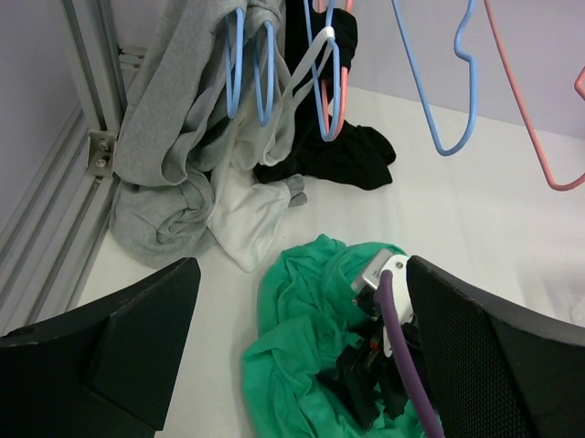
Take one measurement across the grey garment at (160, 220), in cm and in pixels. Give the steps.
Actual size ≈ 12.0 cm
Edges: (111, 231), (210, 209)
Size in the image = √((210 - 111)² + (231 - 209)²) = 101 px
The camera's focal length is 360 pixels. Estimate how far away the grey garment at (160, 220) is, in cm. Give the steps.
Distance = focal length · actual size / size in the image = 360 · 12.0 / 101 = 42.8 cm
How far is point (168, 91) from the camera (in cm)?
37.8
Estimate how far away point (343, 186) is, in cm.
58.4
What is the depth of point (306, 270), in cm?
45.0
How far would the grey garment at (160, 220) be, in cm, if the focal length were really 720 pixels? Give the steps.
Distance = focal length · actual size / size in the image = 720 · 12.0 / 101 = 85.5 cm
